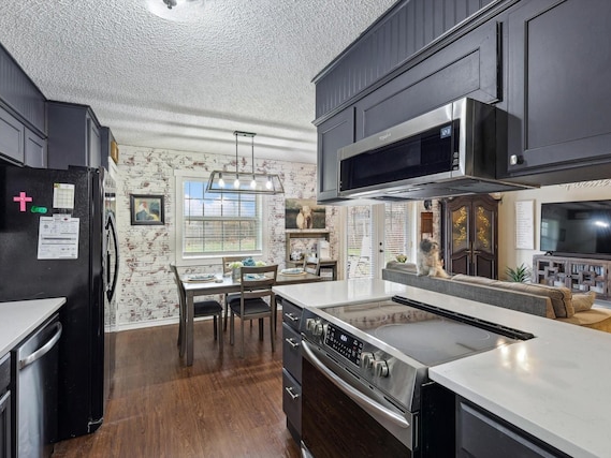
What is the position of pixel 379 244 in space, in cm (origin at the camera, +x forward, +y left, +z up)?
(560, -125, -25)

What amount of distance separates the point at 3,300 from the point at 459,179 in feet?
8.46

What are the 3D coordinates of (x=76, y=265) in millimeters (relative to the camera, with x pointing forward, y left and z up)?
(2069, 1458, -232)

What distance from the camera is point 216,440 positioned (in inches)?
82.3

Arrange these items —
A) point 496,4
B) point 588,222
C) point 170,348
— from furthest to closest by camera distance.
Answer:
1. point 588,222
2. point 170,348
3. point 496,4

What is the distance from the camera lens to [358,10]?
1.72 metres

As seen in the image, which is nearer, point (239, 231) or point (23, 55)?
point (23, 55)

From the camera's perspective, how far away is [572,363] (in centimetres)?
109

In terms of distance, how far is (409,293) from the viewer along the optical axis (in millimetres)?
2148

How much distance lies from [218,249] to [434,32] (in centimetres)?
408

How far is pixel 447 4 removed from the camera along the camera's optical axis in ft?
4.76

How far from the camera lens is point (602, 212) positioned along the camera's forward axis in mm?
4550

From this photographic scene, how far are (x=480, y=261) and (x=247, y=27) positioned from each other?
526 centimetres

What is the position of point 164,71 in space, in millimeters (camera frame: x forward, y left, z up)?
(2331, 1006, 1127)

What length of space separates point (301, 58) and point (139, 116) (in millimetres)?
1928

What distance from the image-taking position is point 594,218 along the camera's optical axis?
182 inches

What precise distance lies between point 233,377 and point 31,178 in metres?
2.16

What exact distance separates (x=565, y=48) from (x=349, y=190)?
1.09 m

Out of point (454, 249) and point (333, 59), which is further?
point (454, 249)

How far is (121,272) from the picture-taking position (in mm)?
4326

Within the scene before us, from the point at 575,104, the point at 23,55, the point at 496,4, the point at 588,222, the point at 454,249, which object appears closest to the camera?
the point at 575,104

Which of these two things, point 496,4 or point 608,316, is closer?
point 496,4

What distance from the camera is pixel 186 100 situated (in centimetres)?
287
